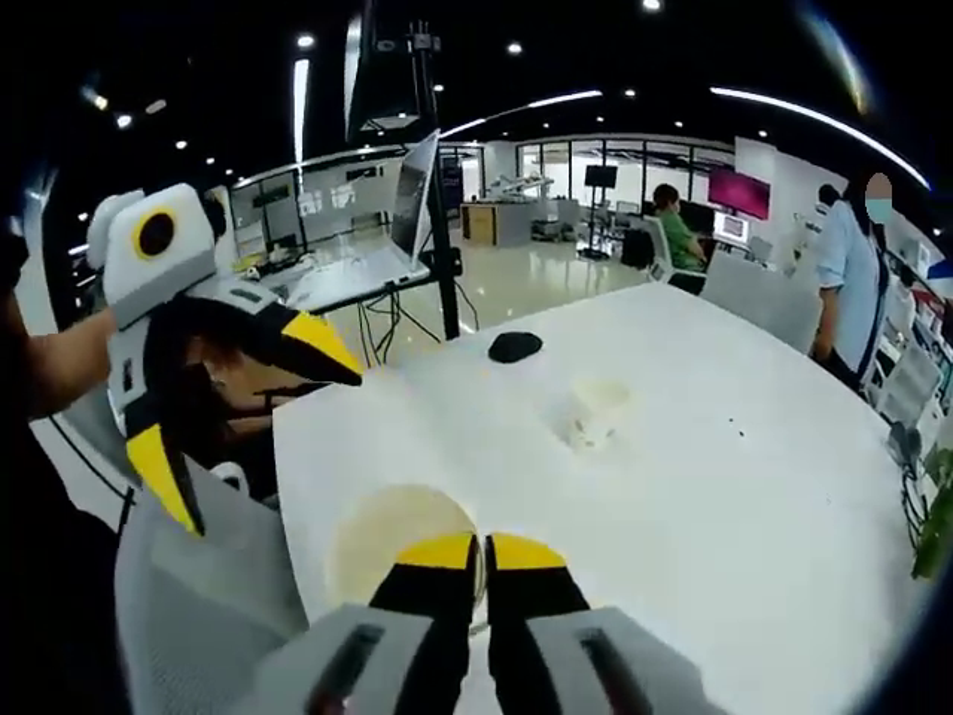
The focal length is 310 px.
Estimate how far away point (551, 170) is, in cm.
456.1
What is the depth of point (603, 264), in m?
3.733
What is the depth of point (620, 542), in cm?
26.2
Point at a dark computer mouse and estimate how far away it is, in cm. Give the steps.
Position in the image: (511, 346)
Endpoints: (490, 347), (541, 347)
Apparent size = 541 − 490 = 51 px
Physical size ≈ 9.4 cm
Distance from the camera = focal length × physical size ÷ apparent size = 310 × 9.4 ÷ 51 = 57.1 cm
